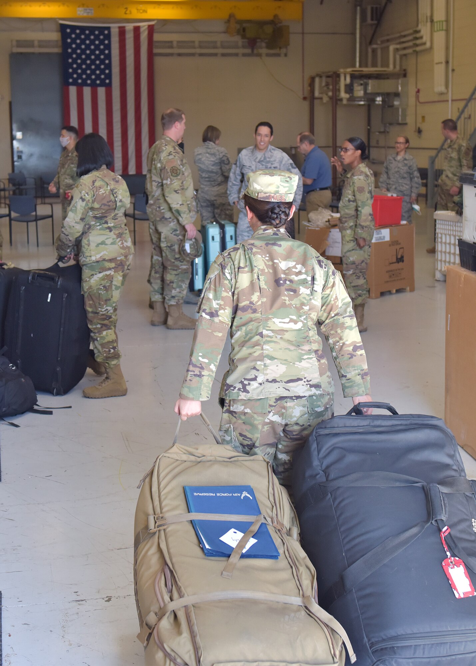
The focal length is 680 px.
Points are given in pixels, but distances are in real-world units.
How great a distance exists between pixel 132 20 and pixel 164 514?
48.0ft

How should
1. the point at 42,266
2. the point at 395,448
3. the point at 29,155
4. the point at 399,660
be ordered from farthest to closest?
the point at 29,155, the point at 42,266, the point at 395,448, the point at 399,660

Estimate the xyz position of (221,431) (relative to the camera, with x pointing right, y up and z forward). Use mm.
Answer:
(-46, -278, 1937)

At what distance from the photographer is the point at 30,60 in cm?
1416

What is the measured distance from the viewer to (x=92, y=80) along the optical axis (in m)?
14.1

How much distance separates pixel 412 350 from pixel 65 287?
95.0 inches

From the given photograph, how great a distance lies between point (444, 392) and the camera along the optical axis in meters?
3.89

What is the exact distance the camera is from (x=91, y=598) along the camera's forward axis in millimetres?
2123

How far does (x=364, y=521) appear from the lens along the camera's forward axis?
1465mm

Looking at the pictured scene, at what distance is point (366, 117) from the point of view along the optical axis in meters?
16.0

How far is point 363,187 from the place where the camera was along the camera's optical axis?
199 inches

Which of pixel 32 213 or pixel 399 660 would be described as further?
pixel 32 213

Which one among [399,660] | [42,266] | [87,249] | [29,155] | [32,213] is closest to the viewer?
[399,660]

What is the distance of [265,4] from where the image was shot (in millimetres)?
13812

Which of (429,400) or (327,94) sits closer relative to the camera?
(429,400)

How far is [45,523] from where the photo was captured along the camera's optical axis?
2.56 m

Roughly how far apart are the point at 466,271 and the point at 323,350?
6.71 ft

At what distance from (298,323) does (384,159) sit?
14.3 metres

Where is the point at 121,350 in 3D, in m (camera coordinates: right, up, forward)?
(-0.83, -0.12, 4.88)

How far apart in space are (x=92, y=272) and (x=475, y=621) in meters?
2.85

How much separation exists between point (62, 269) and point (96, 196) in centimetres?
49

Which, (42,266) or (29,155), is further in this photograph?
(29,155)

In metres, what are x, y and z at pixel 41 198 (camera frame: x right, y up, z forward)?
(-4.05, 2.77, 14.11)
